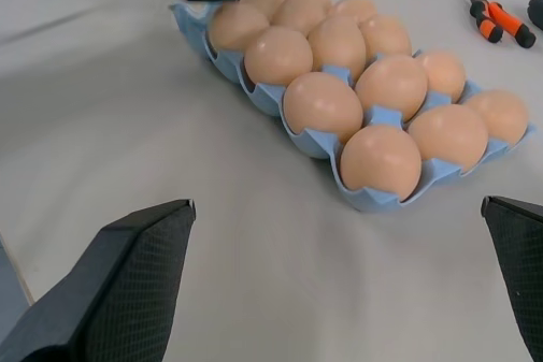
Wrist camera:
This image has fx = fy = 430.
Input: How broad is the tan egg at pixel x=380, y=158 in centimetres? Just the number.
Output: 4
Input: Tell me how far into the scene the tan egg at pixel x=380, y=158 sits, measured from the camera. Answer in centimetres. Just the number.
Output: 20
